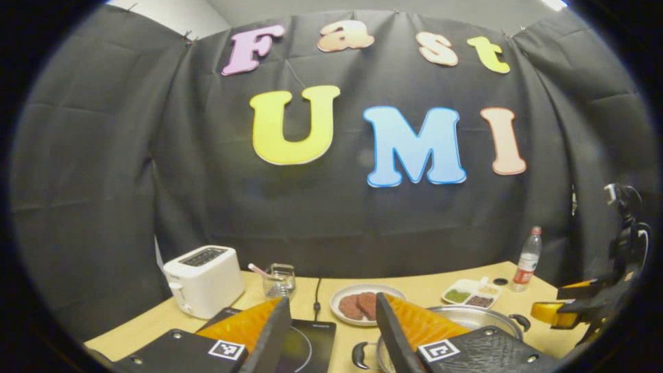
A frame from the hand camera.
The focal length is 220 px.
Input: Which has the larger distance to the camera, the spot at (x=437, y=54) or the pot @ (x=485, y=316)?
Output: the spot at (x=437, y=54)
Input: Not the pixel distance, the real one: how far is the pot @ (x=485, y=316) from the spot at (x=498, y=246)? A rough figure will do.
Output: around 52 centimetres
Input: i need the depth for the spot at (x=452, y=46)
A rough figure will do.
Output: around 74 centimetres
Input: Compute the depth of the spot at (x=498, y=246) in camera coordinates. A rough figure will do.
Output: around 69 centimetres
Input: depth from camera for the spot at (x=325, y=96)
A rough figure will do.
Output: around 78 centimetres
